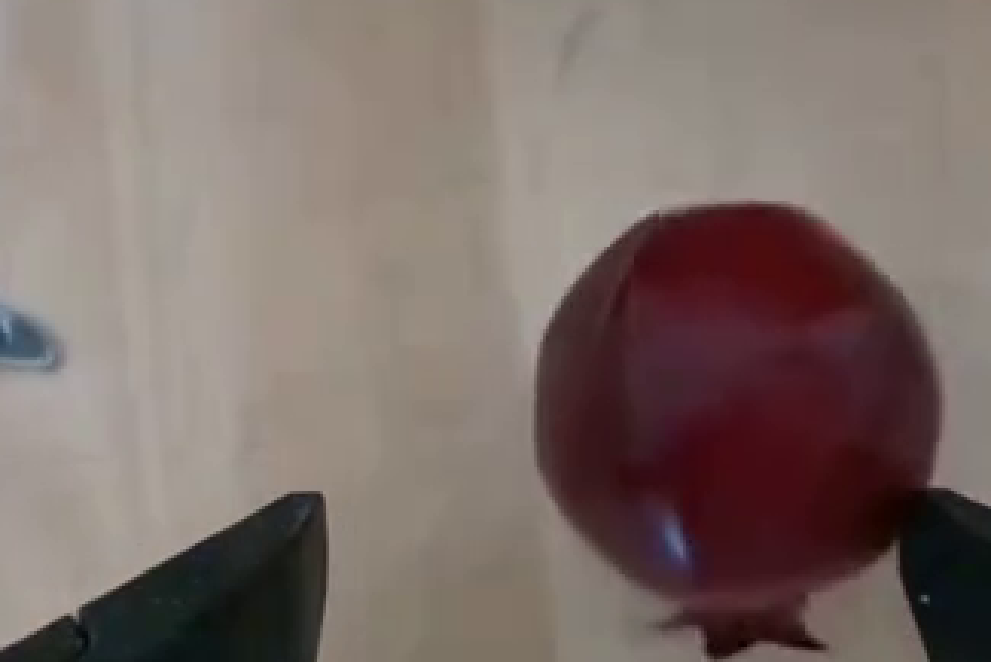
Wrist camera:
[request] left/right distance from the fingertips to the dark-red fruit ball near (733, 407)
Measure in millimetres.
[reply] right by 13
